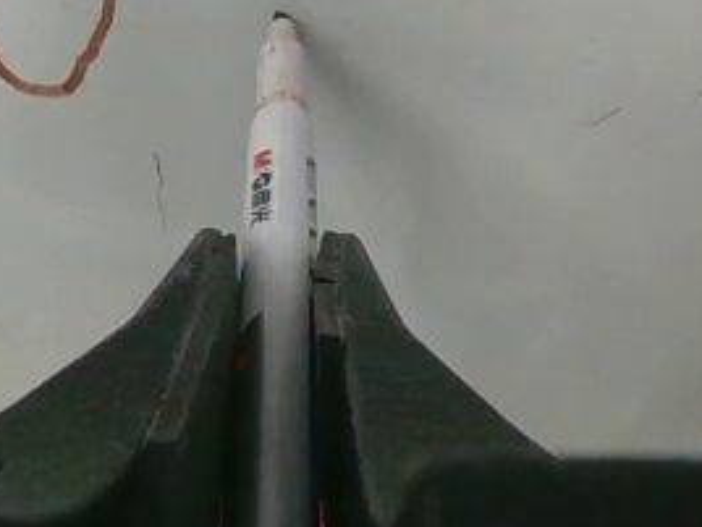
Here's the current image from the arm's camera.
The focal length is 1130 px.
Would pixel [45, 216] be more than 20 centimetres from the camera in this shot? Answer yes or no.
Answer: yes
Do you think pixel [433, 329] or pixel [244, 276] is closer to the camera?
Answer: Pixel [244, 276], it seems.
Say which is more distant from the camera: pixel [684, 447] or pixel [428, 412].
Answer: That would be pixel [684, 447].
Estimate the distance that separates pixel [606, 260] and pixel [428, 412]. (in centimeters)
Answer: Just about 14 centimetres.
